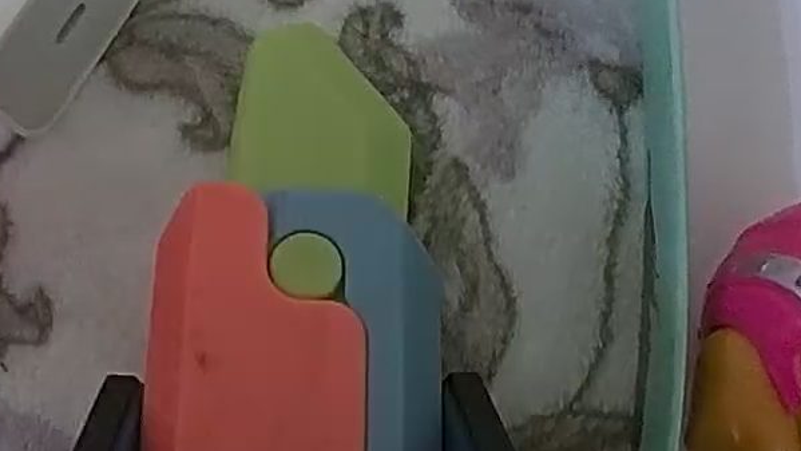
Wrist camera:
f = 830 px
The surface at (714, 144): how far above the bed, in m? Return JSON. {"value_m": 0.000}
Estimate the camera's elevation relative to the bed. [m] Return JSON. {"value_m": 0.136}
